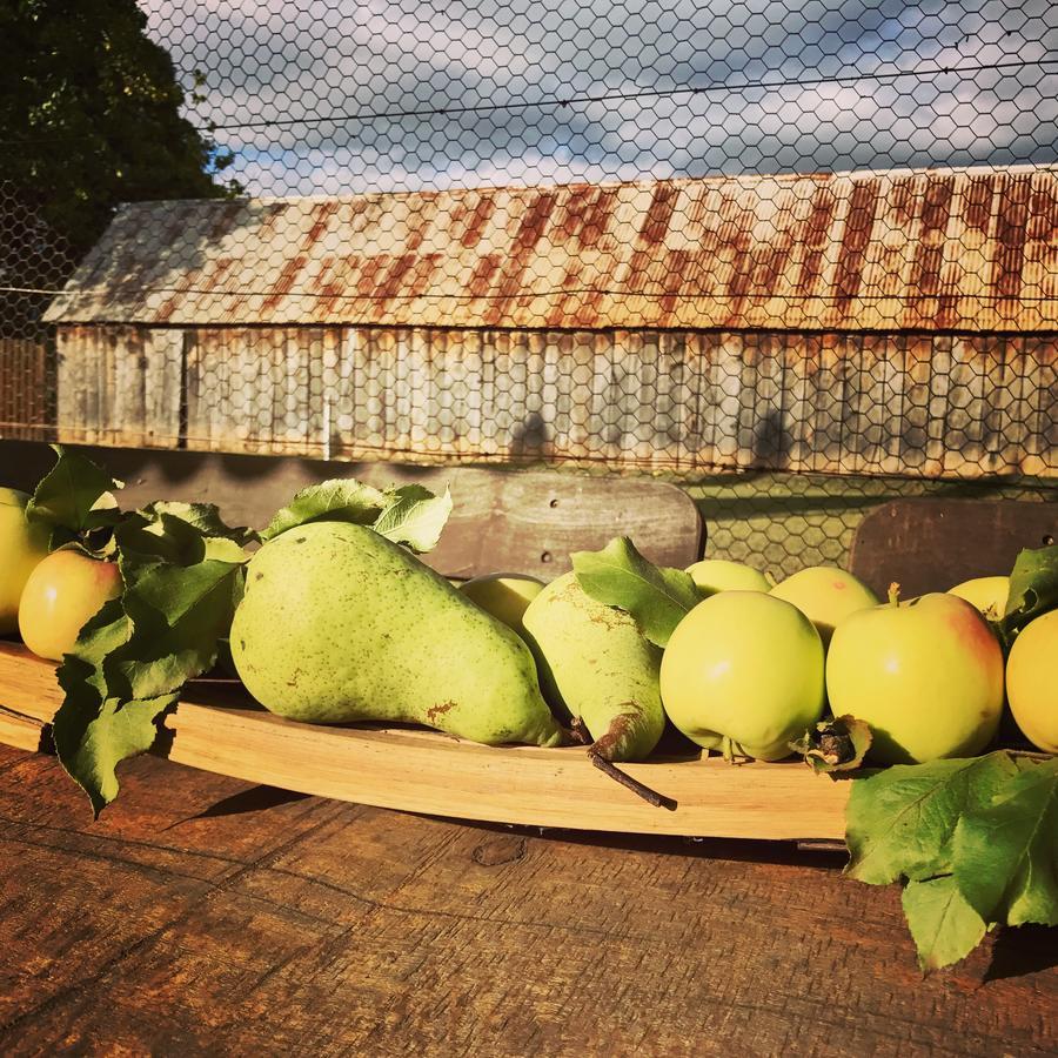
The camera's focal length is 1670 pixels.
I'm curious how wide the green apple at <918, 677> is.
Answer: 68 mm
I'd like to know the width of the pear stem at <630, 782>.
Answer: 5 mm
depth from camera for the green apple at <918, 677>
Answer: 608 mm
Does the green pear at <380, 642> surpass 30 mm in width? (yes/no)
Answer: Yes
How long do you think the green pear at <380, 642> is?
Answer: 145 mm
